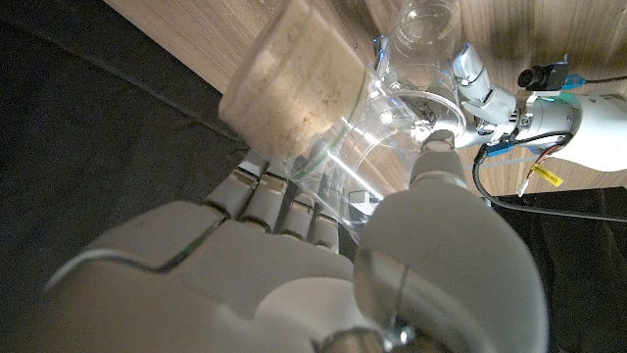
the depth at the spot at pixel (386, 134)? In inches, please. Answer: 4.3 in.
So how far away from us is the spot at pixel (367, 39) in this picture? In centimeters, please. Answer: 32.7 cm.
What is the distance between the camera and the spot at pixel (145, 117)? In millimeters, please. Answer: 376 mm.
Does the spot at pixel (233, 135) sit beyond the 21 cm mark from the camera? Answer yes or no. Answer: Yes.
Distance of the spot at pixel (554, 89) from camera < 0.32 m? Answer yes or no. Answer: Yes.
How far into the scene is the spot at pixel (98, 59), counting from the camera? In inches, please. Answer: 13.4 in.
